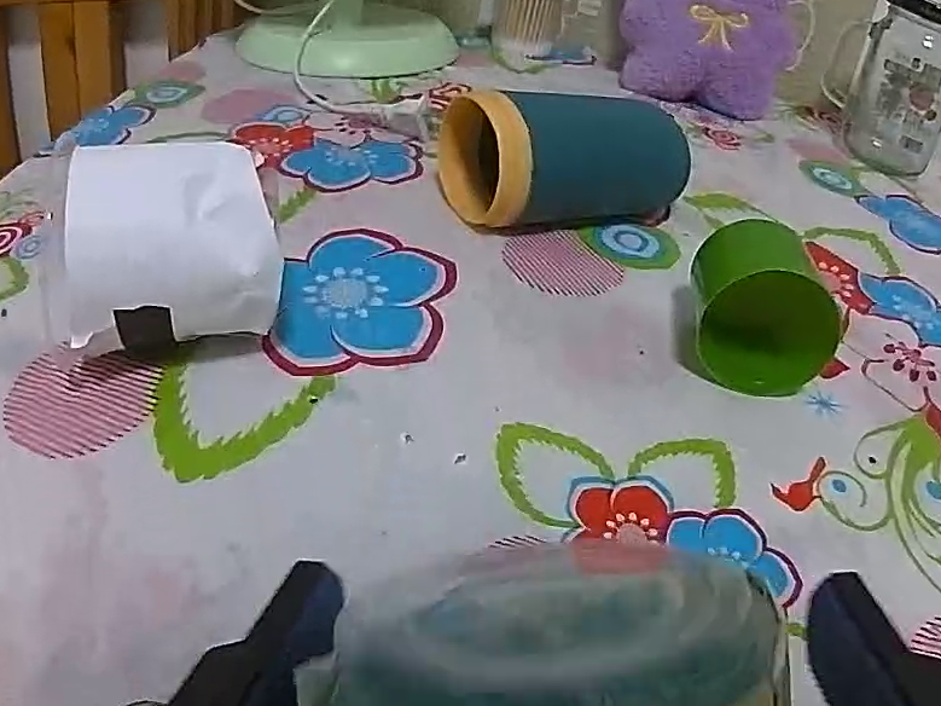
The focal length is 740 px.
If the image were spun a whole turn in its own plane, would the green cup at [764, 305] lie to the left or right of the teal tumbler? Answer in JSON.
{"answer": "right"}
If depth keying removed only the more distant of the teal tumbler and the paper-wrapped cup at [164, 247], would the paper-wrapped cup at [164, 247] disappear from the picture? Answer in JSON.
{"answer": "no"}
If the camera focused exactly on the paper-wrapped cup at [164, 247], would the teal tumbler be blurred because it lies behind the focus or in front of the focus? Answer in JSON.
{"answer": "behind the focus"}
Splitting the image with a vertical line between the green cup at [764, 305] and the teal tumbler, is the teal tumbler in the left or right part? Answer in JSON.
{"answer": "left"}
